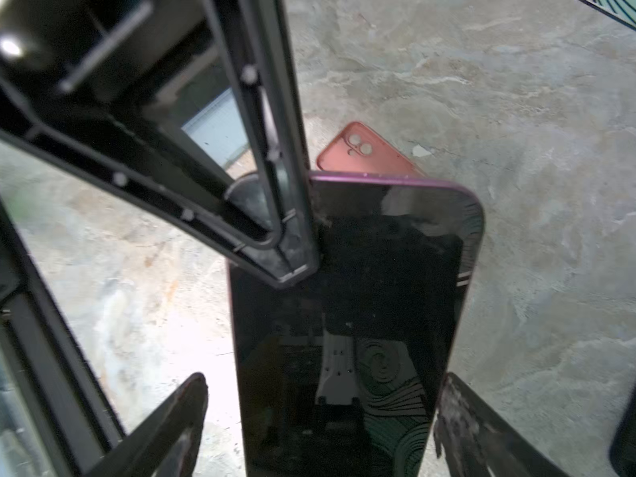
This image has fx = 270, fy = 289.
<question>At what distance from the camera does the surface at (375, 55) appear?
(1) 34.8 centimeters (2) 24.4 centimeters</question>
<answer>1</answer>
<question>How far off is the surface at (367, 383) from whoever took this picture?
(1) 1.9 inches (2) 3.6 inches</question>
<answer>2</answer>
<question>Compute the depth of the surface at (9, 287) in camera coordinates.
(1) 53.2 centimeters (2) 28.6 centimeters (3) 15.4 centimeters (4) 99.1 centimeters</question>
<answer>2</answer>
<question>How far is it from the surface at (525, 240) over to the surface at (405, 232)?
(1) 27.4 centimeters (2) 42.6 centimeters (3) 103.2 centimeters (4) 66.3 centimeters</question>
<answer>1</answer>
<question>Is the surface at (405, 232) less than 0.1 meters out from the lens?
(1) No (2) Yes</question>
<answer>2</answer>
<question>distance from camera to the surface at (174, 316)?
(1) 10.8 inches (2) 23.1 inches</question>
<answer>1</answer>
